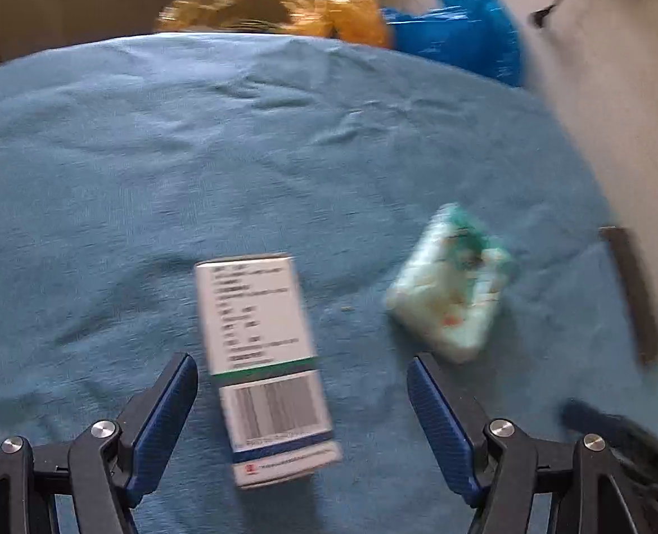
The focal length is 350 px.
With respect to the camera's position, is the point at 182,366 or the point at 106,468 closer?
the point at 106,468

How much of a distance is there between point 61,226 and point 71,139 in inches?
2.53

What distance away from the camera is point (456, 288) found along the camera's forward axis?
16.2 centimetres

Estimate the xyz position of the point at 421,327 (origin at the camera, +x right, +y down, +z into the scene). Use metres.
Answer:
(0.043, 0.028, 0.153)

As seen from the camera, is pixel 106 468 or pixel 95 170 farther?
pixel 95 170

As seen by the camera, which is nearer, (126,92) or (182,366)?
(182,366)

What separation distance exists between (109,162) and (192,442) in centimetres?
15.0

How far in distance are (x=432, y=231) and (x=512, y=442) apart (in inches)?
4.72

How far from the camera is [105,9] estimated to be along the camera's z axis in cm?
75.9

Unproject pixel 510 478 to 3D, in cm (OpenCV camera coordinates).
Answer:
(4.0, 4.5, 5.7)

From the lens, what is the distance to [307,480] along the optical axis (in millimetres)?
123

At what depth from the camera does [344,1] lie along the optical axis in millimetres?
501

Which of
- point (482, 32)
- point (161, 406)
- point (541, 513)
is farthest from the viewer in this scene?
point (482, 32)

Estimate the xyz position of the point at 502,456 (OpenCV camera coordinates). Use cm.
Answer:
(4.2, 4.4, 6.5)

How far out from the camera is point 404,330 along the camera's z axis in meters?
0.17

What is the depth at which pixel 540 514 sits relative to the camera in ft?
0.47

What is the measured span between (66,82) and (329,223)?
21.9cm

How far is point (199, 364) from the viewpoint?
5.16 inches

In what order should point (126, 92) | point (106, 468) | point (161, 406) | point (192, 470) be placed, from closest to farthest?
point (106, 468), point (161, 406), point (192, 470), point (126, 92)

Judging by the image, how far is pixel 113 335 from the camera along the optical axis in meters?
0.12

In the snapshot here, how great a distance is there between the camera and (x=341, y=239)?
0.18m

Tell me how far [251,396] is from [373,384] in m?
0.07

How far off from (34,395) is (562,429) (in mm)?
292
